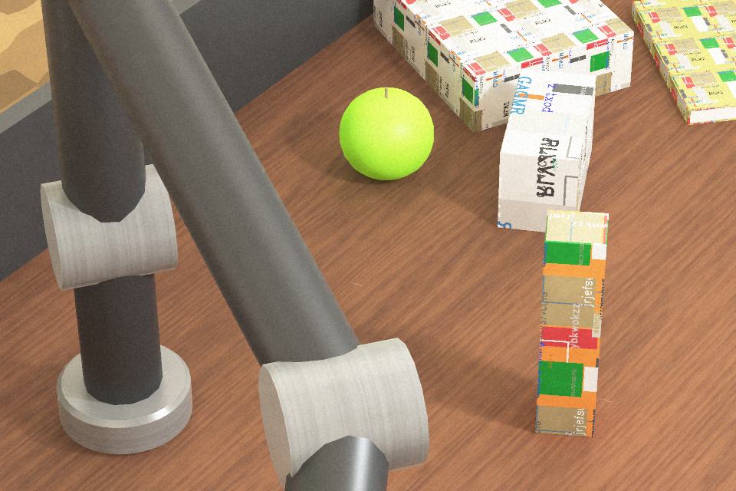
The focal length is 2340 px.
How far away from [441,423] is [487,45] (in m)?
0.45

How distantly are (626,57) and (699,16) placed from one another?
0.421 feet

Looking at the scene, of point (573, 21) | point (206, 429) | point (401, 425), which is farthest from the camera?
point (573, 21)

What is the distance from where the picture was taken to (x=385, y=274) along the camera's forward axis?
1.97m

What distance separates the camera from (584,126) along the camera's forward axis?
6.552 feet

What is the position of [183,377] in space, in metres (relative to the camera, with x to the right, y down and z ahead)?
(-0.143, 0.102, 1.814)

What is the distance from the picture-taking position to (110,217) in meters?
1.68

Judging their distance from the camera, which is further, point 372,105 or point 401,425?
point 372,105

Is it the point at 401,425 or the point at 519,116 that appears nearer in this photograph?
the point at 401,425

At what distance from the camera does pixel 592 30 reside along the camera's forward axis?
215.1 centimetres

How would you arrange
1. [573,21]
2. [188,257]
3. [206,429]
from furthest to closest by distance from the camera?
1. [573,21]
2. [188,257]
3. [206,429]

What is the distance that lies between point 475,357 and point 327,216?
22.5 cm

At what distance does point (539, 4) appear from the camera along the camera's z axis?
7.176 ft

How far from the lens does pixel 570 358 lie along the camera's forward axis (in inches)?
69.35

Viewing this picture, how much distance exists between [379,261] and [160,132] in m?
0.53

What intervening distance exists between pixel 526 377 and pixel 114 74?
50.3cm

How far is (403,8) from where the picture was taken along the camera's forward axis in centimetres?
219.5

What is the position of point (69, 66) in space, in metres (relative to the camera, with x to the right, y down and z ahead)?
(-0.205, -0.123, 1.608)

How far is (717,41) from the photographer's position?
2.22 metres

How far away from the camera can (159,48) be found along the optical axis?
1.50 meters

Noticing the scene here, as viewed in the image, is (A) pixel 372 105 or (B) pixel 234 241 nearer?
(B) pixel 234 241

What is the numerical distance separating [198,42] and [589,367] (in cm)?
51.7

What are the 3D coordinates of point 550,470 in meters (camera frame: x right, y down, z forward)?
(0.138, 0.171, 1.779)
